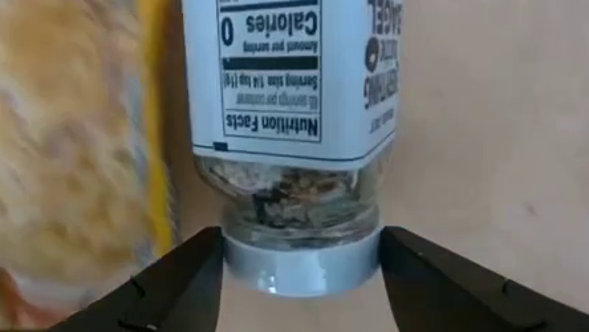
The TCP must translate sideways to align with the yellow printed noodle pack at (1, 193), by 6.8 cm to the left.
